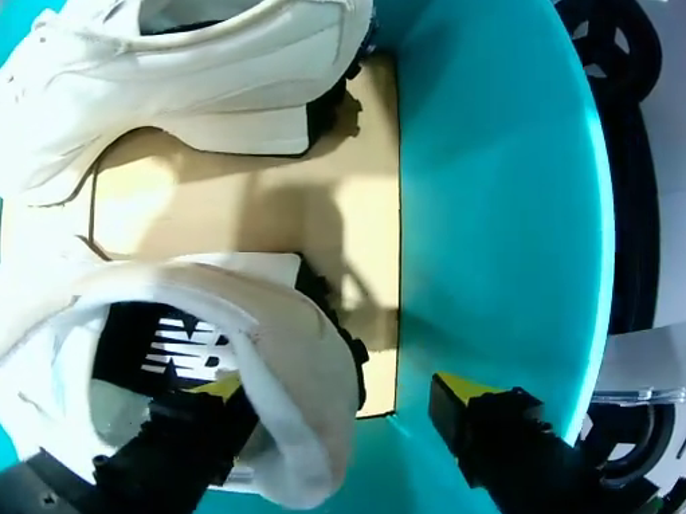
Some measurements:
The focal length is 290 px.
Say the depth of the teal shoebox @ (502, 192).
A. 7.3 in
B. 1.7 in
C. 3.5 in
C
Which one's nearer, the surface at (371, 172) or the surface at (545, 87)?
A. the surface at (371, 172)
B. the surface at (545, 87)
B
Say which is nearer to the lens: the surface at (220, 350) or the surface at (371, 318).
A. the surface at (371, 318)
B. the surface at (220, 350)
B
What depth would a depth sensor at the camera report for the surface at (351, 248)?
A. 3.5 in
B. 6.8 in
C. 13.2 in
B
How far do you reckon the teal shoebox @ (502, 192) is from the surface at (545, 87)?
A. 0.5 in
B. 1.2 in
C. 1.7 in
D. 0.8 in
C
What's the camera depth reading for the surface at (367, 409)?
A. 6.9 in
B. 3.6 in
A
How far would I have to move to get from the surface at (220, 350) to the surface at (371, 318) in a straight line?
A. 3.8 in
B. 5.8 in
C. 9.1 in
A
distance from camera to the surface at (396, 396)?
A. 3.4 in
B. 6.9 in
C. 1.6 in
B
